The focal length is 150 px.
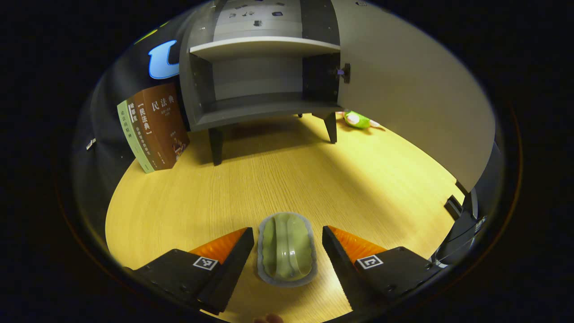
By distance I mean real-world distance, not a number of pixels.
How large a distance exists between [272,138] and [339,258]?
0.397 m

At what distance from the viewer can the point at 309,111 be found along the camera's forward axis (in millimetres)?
300

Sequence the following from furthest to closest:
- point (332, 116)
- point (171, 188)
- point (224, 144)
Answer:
1. point (224, 144)
2. point (332, 116)
3. point (171, 188)

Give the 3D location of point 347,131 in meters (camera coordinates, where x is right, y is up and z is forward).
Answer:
(0.216, 0.128, 0.466)

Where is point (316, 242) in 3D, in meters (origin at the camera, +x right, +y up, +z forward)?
(0.045, -0.133, 0.181)

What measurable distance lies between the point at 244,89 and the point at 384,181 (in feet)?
1.890

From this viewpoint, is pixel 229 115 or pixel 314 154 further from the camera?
pixel 314 154

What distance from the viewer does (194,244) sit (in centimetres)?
16.4

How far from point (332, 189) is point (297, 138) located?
221 millimetres

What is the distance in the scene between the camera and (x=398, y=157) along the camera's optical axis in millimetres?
343

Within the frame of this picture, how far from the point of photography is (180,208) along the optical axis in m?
0.220

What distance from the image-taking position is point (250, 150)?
0.380m

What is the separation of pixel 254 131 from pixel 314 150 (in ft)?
0.743

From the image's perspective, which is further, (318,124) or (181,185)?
(318,124)

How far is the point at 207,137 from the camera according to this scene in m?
0.469

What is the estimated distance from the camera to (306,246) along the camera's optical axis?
0.141 m

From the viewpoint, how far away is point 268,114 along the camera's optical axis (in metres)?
0.277

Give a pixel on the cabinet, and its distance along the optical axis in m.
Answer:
(260, 76), 0.456 m

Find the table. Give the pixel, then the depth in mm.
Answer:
[188,202], 236 mm

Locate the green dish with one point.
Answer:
(287, 255)
